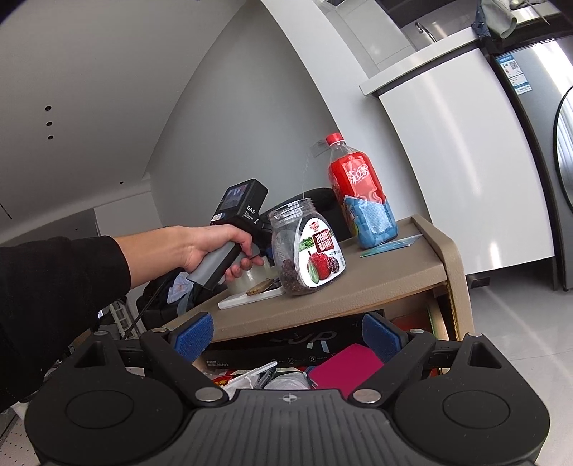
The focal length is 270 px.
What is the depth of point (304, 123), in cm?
175.3
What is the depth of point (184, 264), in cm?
37.7
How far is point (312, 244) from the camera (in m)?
0.310
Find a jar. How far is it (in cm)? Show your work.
Pixel: (307, 254)
Edge pixels: (286, 204), (319, 288)
Size in pixels = √((319 − 286)² + (288 − 204)²) = 90 px
True size ≈ 10.7 cm
Distance from the camera = focal length × true size / size in pixels = 270 × 10.7 / 90 = 32.1 cm
